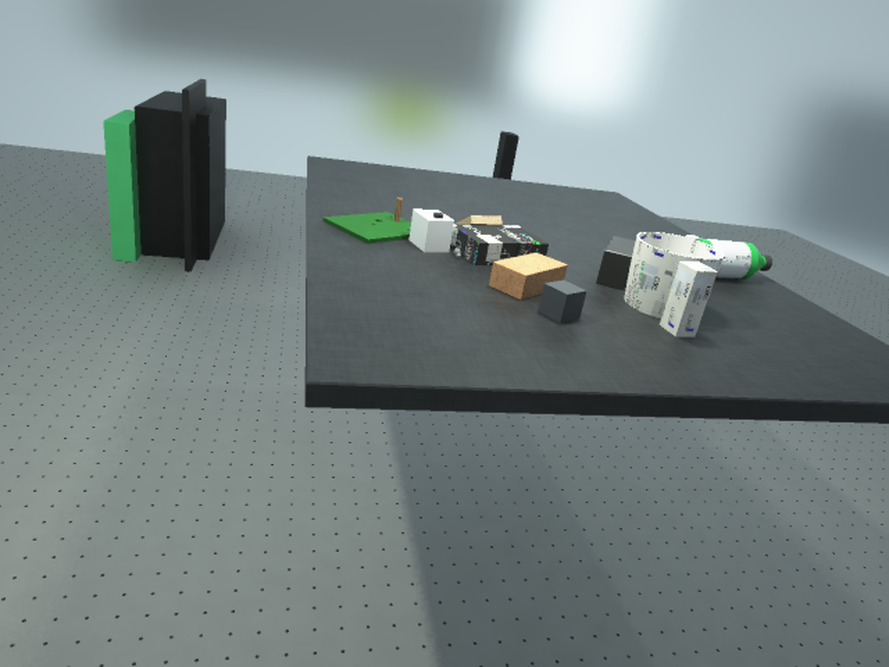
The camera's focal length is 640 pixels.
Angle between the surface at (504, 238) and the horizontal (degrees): 2°
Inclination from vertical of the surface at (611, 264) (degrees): 0°
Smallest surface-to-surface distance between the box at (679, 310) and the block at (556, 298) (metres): 0.121 metres
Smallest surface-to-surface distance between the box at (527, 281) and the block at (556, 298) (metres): 0.039 metres
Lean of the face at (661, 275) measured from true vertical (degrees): 4°
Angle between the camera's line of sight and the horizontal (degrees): 24°
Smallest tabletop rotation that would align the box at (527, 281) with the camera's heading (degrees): 39°
